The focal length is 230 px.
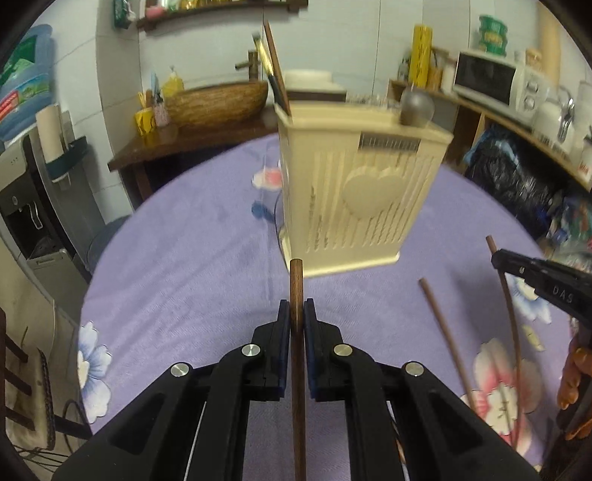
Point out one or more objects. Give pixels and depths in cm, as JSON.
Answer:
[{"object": "purple flowered tablecloth", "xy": [191, 266], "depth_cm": 23.9}, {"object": "brown chopstick", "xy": [297, 356], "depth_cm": 11.0}, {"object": "cream utensil holder", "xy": [356, 198], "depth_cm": 17.9}]

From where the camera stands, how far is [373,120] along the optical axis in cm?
19.8

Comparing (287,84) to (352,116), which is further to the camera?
(287,84)

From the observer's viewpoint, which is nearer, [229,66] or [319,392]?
[319,392]

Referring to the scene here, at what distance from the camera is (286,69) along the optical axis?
2.898 ft

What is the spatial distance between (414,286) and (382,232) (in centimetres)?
7.5

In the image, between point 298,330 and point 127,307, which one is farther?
point 127,307

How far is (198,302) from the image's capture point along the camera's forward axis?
8.14 inches

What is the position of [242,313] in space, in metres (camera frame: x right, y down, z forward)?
(-0.050, 0.067, 0.202)

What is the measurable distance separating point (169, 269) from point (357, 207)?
0.689ft

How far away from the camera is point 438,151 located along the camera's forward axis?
0.157 m

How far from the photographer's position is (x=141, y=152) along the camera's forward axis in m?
0.579

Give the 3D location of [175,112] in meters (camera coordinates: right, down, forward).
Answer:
(-0.397, -0.424, 0.600)

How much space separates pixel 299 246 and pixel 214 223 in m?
0.140

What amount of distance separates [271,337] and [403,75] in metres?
1.390

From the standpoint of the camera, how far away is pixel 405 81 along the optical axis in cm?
90.7

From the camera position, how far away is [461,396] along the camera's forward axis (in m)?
0.132

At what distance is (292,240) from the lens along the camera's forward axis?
20.9 cm
